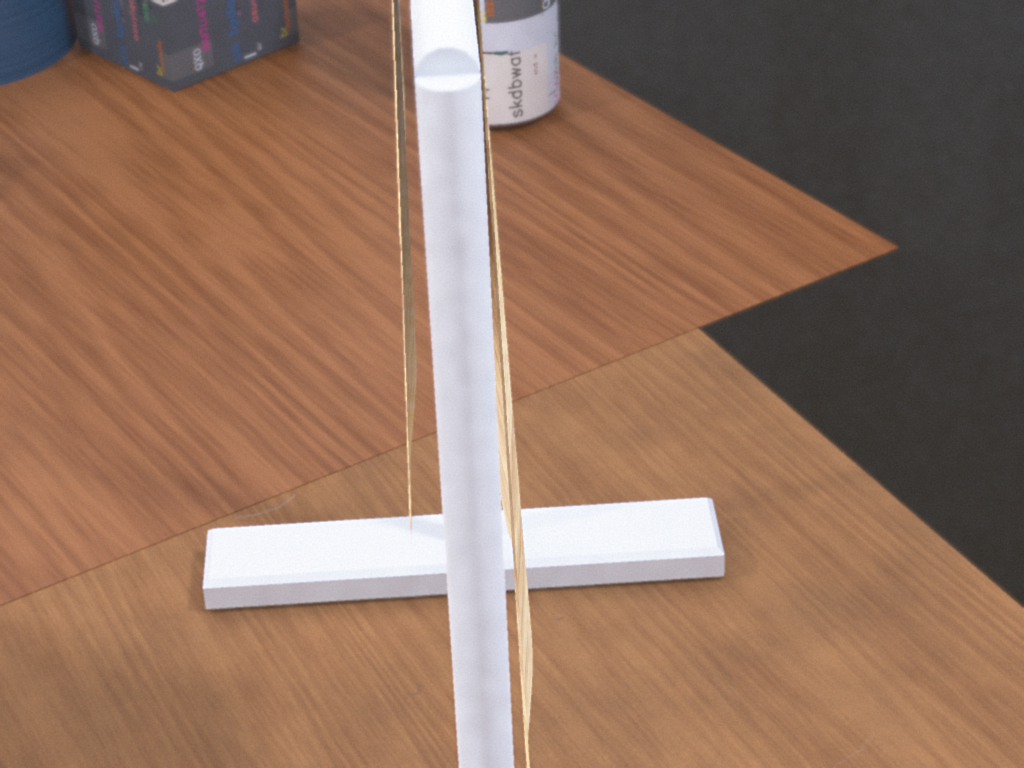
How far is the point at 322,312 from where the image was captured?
34.84 inches

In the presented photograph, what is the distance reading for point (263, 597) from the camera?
732 mm

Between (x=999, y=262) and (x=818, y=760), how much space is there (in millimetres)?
672

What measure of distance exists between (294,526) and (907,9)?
26.40 inches

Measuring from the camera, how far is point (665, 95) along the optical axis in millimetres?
1589

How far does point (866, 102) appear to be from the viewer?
1.37 metres

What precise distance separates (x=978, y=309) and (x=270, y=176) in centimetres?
49.8

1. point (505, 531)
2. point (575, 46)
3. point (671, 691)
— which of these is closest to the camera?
point (671, 691)

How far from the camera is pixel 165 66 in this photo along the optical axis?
1.05m

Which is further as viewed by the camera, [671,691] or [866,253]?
[866,253]

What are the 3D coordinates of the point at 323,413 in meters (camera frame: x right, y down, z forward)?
(-0.065, 0.010, 0.827)

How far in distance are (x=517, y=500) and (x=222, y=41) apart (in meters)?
0.63

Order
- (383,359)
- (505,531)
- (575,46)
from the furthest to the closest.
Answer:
1. (575,46)
2. (383,359)
3. (505,531)

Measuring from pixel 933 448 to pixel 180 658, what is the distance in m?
0.77

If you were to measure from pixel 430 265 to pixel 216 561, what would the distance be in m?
0.46

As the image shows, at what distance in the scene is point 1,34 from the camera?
3.452ft

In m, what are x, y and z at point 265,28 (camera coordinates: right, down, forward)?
(-0.111, -0.160, 1.073)

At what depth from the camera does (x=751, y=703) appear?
2.261ft

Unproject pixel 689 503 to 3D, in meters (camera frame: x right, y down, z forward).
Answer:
(0.056, 0.038, 0.754)

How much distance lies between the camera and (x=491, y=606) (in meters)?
0.32

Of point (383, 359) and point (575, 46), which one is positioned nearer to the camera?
point (383, 359)

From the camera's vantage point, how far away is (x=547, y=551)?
735 mm
